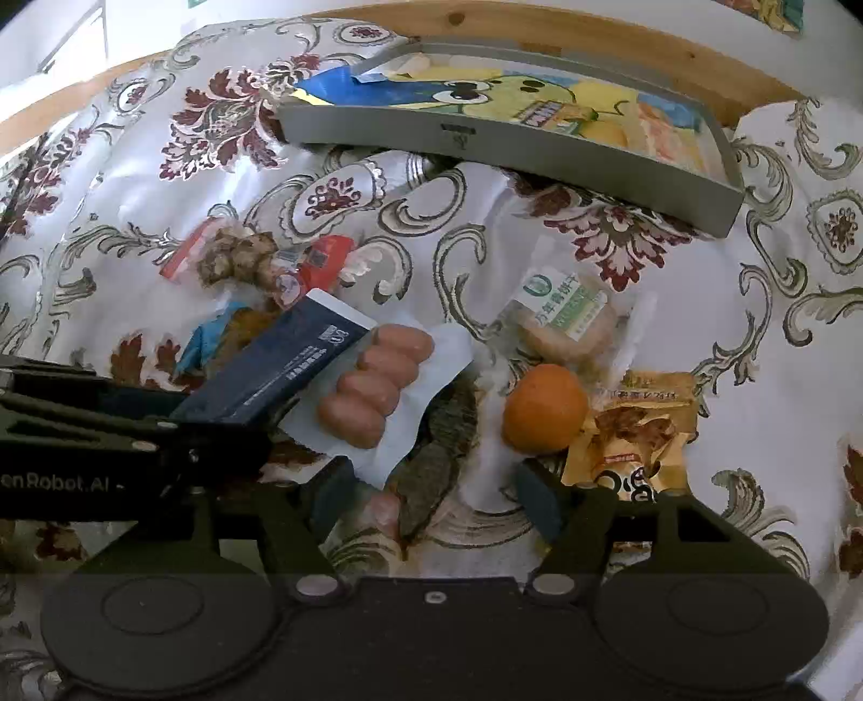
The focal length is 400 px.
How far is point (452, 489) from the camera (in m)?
0.14
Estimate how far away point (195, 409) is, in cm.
14.7
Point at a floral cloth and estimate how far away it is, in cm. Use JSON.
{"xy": [181, 142], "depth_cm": 26.7}
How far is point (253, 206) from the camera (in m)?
0.28
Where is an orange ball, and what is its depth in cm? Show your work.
Position in the image: (546, 407)
Edges: (518, 450), (572, 373)
Size in the image = sqrt((572 - 518)^2 + (450 - 373)^2) = 94 px
Real size: about 3.8 cm
Depth = focal length * real size / size in the image = 400 * 3.8 / 94 = 16.2 cm
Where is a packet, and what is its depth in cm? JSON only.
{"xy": [627, 448], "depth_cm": 14.8}
